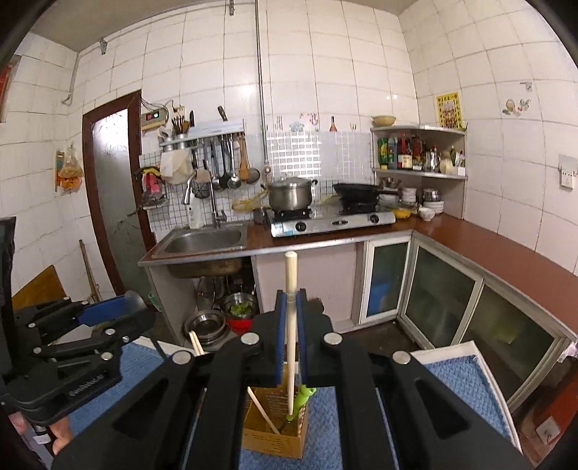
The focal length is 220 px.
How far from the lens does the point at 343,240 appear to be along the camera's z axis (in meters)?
1.093

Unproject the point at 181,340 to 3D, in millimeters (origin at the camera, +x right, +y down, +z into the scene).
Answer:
(-684, 648, 1178)

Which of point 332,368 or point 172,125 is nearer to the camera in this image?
point 332,368

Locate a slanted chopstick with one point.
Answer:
(263,410)

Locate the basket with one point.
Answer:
(275,439)

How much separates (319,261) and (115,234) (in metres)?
1.671

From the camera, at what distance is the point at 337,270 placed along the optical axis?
123.3cm

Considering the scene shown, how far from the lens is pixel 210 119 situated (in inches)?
51.81

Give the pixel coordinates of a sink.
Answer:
(202, 242)

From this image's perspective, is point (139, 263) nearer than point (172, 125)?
Yes

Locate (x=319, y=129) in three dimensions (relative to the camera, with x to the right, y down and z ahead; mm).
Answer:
(218, -773, 1461)

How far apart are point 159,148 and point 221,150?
0.492 metres

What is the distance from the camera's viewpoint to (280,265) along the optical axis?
1.135 meters

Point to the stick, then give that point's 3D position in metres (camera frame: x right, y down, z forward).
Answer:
[291, 289], at (0.001, 0.029, 0.122)

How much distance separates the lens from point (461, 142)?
1.124 metres

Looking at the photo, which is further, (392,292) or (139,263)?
(392,292)

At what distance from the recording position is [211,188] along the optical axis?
133.3 centimetres

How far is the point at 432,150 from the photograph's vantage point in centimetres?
123.5

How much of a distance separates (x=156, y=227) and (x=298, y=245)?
1155mm

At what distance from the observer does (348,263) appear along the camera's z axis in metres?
1.229

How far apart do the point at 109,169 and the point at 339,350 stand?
2007 millimetres
